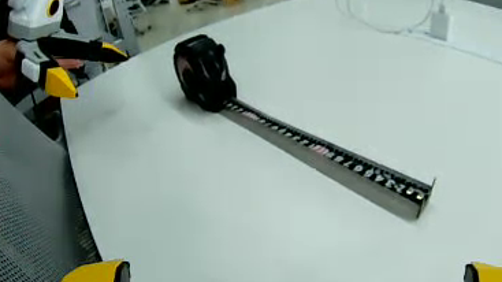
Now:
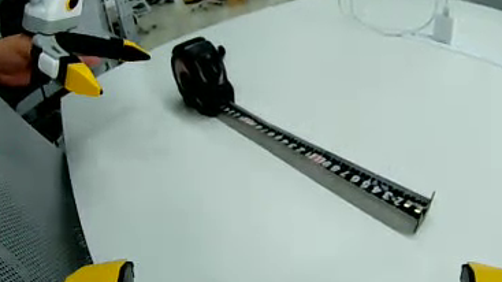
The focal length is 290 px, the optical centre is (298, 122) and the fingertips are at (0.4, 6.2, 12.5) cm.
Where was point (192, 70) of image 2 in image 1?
[195, 67]
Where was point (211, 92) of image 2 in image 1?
[214, 88]
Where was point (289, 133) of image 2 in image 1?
[292, 126]
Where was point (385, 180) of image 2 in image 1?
[387, 168]
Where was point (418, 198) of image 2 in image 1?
[419, 185]
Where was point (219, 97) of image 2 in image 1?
[222, 93]
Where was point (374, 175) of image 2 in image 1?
[376, 165]
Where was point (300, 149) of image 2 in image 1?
[303, 142]
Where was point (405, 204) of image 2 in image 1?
[407, 191]
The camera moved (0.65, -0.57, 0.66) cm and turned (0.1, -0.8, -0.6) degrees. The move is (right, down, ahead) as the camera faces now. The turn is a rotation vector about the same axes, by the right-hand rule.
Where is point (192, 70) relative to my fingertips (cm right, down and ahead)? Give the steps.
Match in image 1: (195, 67)
Lens distortion: small
With the camera's turn undone = (195, 67) rotated by (-0.1, 0.8, 0.6) degrees = (200, 67)
Parallax in x = 200 - 192 = 8 px, too small to triangulate
Depth by eye: about 31.8 cm
Right of the camera: about -12.3 cm
Down from the camera: about -6.1 cm
Offset = (right, down, depth) - fingertips = (-12.3, -6.1, 31.8) - (0.4, 6.2, 12.5) = (-12.7, -12.3, 19.3) cm
Would the fingertips close on that exact spot? no
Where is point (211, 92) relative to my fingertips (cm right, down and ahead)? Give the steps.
Match in image 1: (214, 88)
Lens distortion: small
With the camera's turn undone = (214, 88) rotated by (-0.1, 0.8, 0.6) degrees = (219, 88)
Parallax in x = 219 - 211 = 8 px, too small to triangulate
Depth by eye: about 32.2 cm
Right of the camera: about -10.0 cm
Down from the camera: about -3.5 cm
Offset = (right, down, depth) - fingertips = (-10.0, -3.5, 32.2) - (0.4, 6.2, 12.5) = (-10.4, -9.7, 19.7) cm
Would the fingertips close on that exact spot? no
